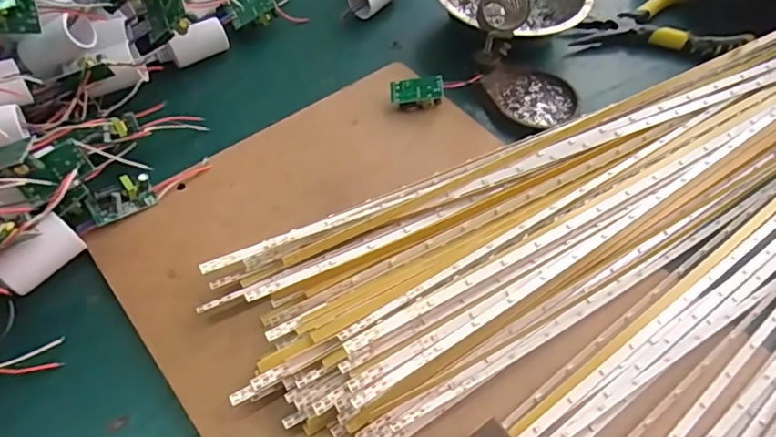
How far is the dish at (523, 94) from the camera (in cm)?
41.0
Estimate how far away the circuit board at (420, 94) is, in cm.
40.0
